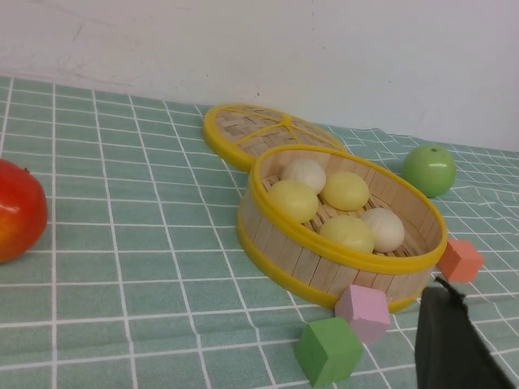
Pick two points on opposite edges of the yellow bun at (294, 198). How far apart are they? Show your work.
Actual size ≈ 5.2 cm
Opposite edges: (276, 183), (315, 215)
Size in the image = sqrt((315 - 276)^2 + (215 - 183)^2) = 50 px
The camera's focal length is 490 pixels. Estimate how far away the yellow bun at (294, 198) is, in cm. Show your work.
Depth = focal length * actual size / size in the image = 490 * 5.2 / 50 = 51.0 cm
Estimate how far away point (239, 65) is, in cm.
75.5
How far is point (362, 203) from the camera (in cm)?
58.3
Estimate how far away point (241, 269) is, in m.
0.46
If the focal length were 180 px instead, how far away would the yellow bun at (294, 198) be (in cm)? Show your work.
Depth = focal length * actual size / size in the image = 180 * 5.2 / 50 = 18.7 cm
